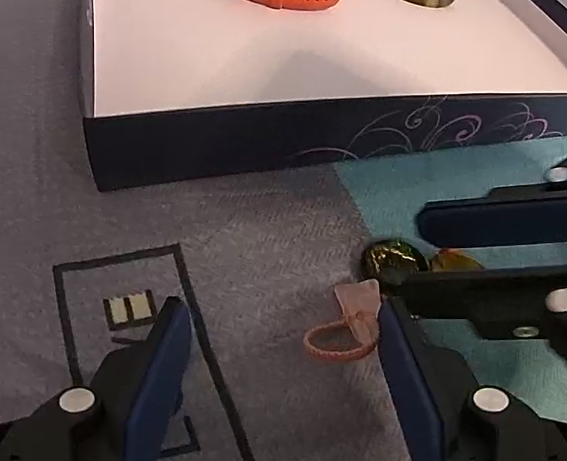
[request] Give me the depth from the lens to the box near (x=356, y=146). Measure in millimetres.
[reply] 168 millimetres
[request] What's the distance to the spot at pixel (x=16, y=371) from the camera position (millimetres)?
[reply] 109 millimetres
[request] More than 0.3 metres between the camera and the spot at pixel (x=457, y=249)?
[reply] no
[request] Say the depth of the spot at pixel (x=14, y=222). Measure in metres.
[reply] 0.135 metres
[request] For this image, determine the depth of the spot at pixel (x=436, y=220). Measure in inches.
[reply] 5.7 inches
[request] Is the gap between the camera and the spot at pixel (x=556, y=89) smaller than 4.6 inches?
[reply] no
